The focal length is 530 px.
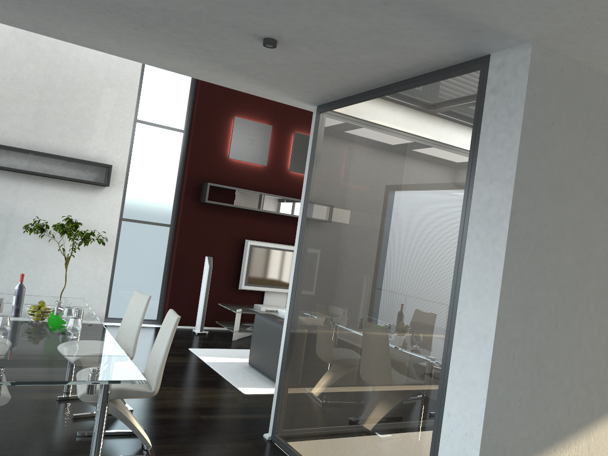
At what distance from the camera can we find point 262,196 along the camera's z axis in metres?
8.46

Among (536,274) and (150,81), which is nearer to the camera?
(536,274)

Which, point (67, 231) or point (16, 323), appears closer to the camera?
point (16, 323)

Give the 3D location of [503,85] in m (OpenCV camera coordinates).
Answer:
(1.00, -0.71, 2.64)

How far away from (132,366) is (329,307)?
137 cm

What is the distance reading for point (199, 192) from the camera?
8243 millimetres

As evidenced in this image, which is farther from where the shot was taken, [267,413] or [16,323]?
[267,413]

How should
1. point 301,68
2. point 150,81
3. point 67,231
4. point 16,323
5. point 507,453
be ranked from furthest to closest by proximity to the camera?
point 150,81 > point 67,231 > point 16,323 > point 301,68 > point 507,453

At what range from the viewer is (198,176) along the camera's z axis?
8220mm

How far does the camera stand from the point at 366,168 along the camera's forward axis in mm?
3562

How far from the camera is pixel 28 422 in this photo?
12.7ft

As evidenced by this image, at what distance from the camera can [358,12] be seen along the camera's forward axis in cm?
247

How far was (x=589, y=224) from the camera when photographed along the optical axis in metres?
2.82

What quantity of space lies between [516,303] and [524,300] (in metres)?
0.06

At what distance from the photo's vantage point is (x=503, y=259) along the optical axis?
250 cm

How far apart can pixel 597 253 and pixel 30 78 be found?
702 cm

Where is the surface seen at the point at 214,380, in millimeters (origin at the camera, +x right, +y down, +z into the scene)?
(-956, 1625, 5597)

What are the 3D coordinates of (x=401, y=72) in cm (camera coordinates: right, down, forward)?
(59, -95, 321)

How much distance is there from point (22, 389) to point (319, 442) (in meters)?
2.71

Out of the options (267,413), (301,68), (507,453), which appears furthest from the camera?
(267,413)

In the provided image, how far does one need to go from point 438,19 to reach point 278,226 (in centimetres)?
668

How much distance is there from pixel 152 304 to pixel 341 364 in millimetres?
5342

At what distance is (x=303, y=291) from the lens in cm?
407
